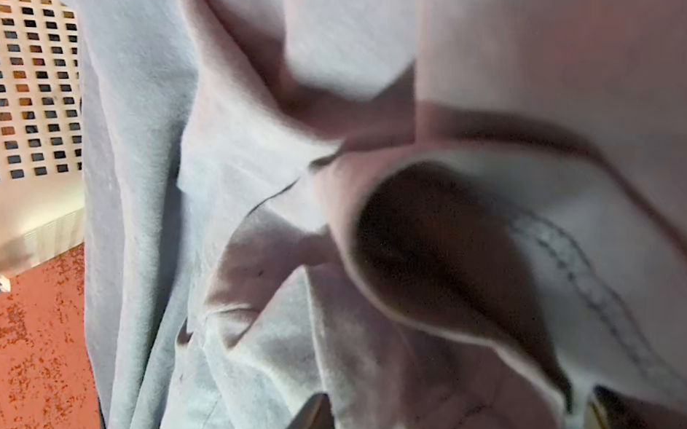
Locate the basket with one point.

5,94

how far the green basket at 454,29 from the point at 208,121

The camera can't see the green basket from here.

